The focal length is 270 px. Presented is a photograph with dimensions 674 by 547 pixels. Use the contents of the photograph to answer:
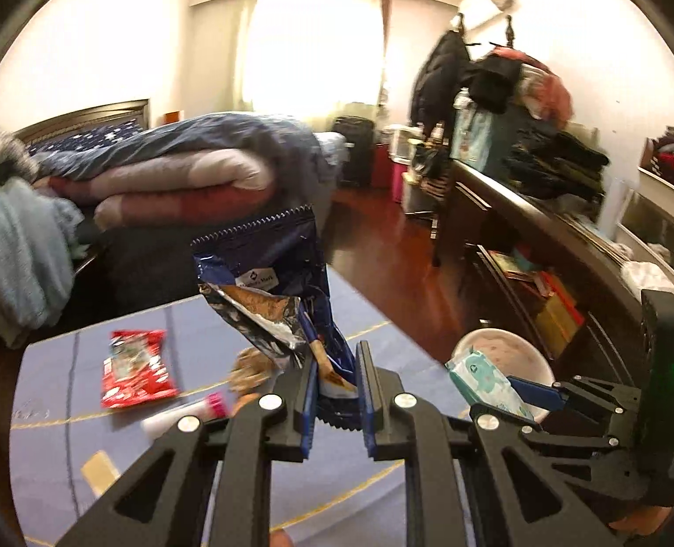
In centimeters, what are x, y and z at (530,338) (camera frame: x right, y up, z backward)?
(52.6, -17.3, -57.9)

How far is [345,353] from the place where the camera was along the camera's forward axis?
4.97 inches

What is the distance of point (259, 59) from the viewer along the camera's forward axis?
2.244 meters

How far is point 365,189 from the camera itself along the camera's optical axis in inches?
107.26

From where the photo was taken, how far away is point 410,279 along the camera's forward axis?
1402mm

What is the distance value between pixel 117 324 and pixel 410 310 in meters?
1.118

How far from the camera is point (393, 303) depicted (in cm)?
122.0

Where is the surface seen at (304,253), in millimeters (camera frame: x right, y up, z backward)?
(-16, 10, -131)

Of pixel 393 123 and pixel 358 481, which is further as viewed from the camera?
pixel 393 123

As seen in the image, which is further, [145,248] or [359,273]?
[359,273]

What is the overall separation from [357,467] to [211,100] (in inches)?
140.00

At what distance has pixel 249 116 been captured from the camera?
49.6 cm

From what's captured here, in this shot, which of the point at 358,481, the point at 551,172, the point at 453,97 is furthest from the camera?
the point at 453,97

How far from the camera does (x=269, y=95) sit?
251.0 cm

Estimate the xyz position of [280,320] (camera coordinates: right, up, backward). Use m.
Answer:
(-0.025, -0.021, -0.119)

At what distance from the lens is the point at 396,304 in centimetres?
121.6

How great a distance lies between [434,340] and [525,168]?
0.743m

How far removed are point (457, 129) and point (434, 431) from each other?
4.876 feet

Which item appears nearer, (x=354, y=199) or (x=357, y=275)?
(x=357, y=275)

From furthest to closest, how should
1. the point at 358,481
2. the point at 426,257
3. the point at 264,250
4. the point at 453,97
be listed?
the point at 426,257
the point at 453,97
the point at 358,481
the point at 264,250

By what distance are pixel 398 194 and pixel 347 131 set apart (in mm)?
830

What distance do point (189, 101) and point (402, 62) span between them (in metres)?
2.542

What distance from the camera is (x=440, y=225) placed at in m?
1.456
